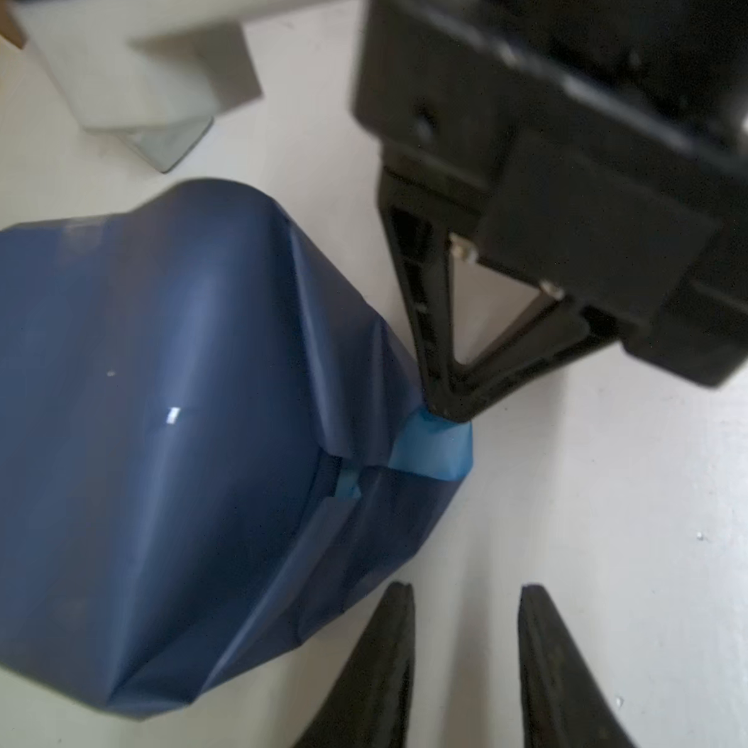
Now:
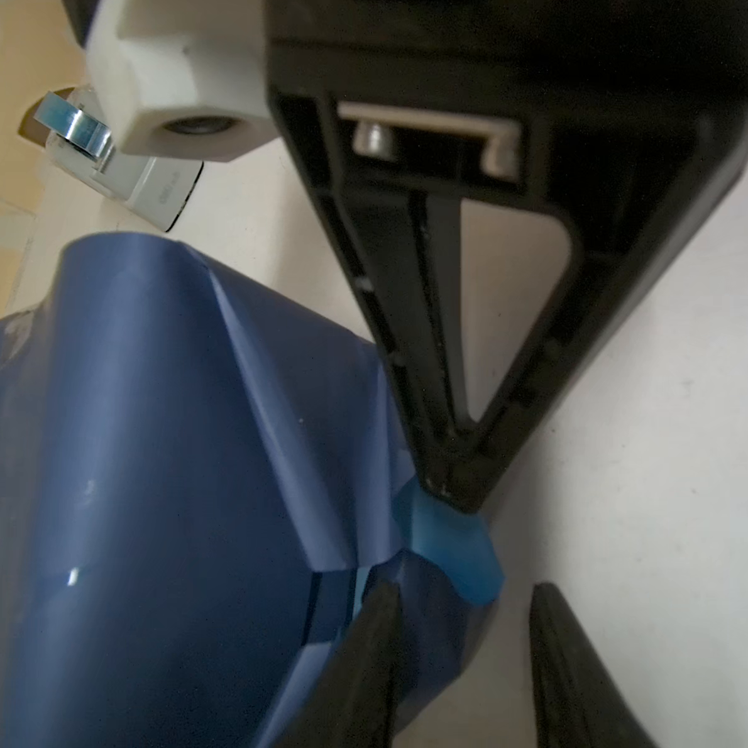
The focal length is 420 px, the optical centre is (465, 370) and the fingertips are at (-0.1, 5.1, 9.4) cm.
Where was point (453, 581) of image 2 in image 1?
[429, 472]
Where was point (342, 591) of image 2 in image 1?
[346, 472]
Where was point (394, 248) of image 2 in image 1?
[433, 259]
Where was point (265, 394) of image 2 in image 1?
[313, 319]
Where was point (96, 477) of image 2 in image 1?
[198, 350]
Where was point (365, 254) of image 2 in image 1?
[419, 258]
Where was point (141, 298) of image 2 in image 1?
[241, 237]
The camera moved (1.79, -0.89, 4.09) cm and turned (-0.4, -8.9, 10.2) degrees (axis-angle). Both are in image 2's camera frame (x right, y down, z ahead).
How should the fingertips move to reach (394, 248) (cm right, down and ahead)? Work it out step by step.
In image 1: (433, 259)
Lens distortion: small
Without the rotation = (433, 259) rotated by (0.4, 8.9, -10.2) degrees = (479, 258)
Disparity in x = 479 − 394 = 85 px
Pixels from centre = 479 − 465 = 14 px
Depth = (focal length × move right − pixels from centre × move ahead) ÷ disparity = (420 × 1.79 − 14 × 4.09) ÷ 85 = (751.8 − 57.26) ÷ 85 = 694.54 ÷ 85 = 8.2 cm
Right of the camera ≈ -1.4 cm
Down from the camera ≈ -2.2 cm
From the fingertips = (right, down, depth) − fingertips = (-1.4, -2.2, 8.2) − (-0.1, 5.1, 9.4) = (-1.3, -7.3, -1.2) cm
Is that point where the fingertips would close? no
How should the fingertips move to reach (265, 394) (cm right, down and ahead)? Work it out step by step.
In image 1: (313, 319)
Lens distortion: small
Without the rotation = (313, 319) rotated by (0.4, 8.9, -10.2) degrees = (377, 339)
Disparity in x = 377 − 265 = 112 px
Pixels from centre = 377 − 465 = -88 px
Depth = (focal length × move right − pixels from centre × move ahead) ÷ disparity = (420 × 1.79 − (-88) × 4.09) ÷ 112 = (751.8 − (-359.92)) ÷ 112 = 1111.72 ÷ 112 = 9.9 cm
Right of the camera = (x − centre x) × depth ÷ focal length = (265 − 465) × 9.9 ÷ 420 = -4.7 cm
Down from the camera = (y − centre y) × depth ÷ focal length = (394 − 370) × 9.9 ÷ 420 = 0.6 cm
From the fingertips = (right, down, depth) − fingertips = (-4.7, 0.6, 9.9) − (-0.1, 5.1, 9.4) = (-4.6, -4.5, 0.5) cm
Is that point where the fingertips would close? no
